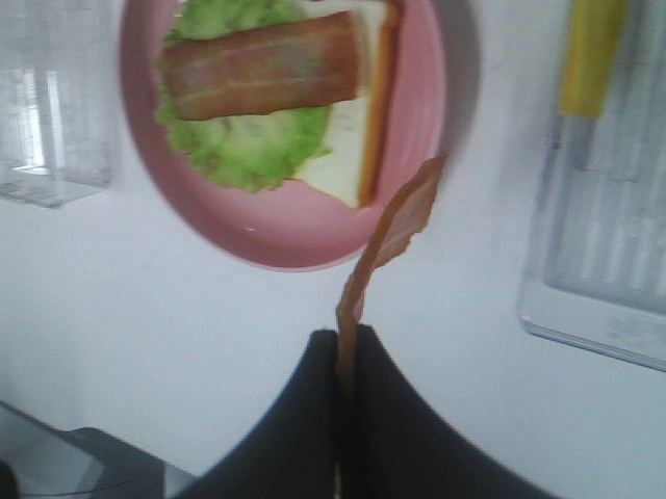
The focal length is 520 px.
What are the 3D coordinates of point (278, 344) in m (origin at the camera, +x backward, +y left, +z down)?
(-0.360, 0.038, 0.079)

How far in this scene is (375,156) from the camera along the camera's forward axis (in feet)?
0.930

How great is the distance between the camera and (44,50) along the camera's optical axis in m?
0.385

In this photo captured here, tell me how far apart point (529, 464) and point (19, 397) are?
1.543 ft

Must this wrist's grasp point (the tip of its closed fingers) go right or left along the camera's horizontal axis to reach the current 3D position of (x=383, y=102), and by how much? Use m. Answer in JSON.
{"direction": "right", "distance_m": 0.026}

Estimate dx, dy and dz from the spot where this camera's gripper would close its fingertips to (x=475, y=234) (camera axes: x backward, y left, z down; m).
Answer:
(-0.165, -0.078, -0.029)

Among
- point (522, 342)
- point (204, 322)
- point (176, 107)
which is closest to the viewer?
point (522, 342)

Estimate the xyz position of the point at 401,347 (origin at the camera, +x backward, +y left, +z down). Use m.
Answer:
(-0.320, -0.042, 0.072)

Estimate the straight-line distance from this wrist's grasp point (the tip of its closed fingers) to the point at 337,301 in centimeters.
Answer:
21.2

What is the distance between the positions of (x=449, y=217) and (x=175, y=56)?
0.600 feet

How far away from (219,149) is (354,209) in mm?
89

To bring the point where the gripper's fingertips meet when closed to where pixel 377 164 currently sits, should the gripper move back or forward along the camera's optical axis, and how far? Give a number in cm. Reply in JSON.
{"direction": "forward", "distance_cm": 16.7}

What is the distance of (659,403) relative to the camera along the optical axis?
10.41 inches

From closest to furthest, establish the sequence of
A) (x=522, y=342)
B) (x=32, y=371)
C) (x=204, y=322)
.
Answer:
1. (x=522, y=342)
2. (x=204, y=322)
3. (x=32, y=371)

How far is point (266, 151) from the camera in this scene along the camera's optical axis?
0.976 feet

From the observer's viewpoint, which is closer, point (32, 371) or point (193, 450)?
point (193, 450)

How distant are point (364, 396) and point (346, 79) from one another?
0.200m

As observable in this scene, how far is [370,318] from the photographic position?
32.4 centimetres

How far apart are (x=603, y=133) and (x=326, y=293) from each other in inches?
7.07

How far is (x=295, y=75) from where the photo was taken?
0.271 m

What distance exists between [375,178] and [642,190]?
0.425ft

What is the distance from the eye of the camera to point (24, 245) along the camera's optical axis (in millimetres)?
454

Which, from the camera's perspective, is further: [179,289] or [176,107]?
[179,289]

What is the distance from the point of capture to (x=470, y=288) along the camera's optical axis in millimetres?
293

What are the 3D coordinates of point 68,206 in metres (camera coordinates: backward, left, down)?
(-0.418, 0.211, -0.019)

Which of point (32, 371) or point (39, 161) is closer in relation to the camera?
point (39, 161)

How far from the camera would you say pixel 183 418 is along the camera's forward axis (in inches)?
16.49
